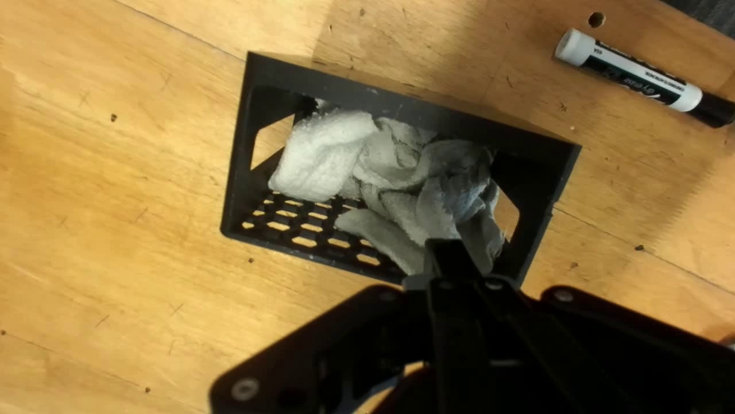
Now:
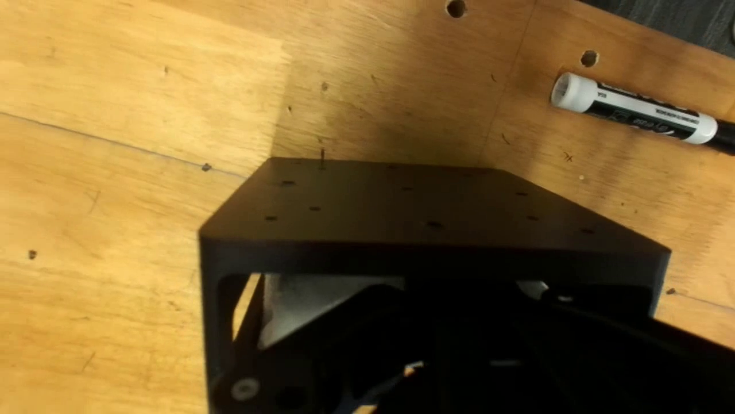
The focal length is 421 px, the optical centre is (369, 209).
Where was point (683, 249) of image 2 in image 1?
[656, 210]
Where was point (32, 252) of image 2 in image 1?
[113, 115]
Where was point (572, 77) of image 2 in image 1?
[574, 31]
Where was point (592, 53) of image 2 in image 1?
[600, 15]
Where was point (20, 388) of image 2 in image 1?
[88, 226]
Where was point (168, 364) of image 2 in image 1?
[202, 229]
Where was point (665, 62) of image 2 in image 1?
[666, 33]
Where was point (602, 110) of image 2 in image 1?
[597, 66]
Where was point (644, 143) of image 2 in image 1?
[636, 106]
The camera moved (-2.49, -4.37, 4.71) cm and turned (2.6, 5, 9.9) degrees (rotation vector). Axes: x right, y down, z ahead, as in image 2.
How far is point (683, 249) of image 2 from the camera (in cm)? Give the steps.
Same point in image 1: (656, 210)
Lens distortion: small
With the camera's turn undone = (656, 210) rotated by (-2.6, -5, -9.9) degrees = (603, 185)
Shift in x = 603 - 683 = -80 px
Pixels from centre = 603 - 369 = 234 px
Depth = (focal length * move right - pixels from centre * move ahead) / shift = (421 * (-2.49) - 234 * 4.71) / (-80) = (-1048.29 - 1102.14) / (-80) = -2150.43 / (-80) = 26.9 cm
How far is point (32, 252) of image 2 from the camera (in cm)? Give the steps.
Same point in image 1: (113, 115)
Lens distortion: small
With the camera's turn undone = (113, 115) rotated by (-2.6, -5, -9.9) degrees = (50, 181)
Shift in y = 181 - 252 = -71 px
Pixels from centre = 181 - 209 = -28 px
Depth = (focal length * move down - pixels from centre * move ahead) / shift = (421 * (-4.37) - (-28) * 4.71) / (-71) = (-1839.77 - (-131.88)) / (-71) = -1707.89 / (-71) = 24.1 cm
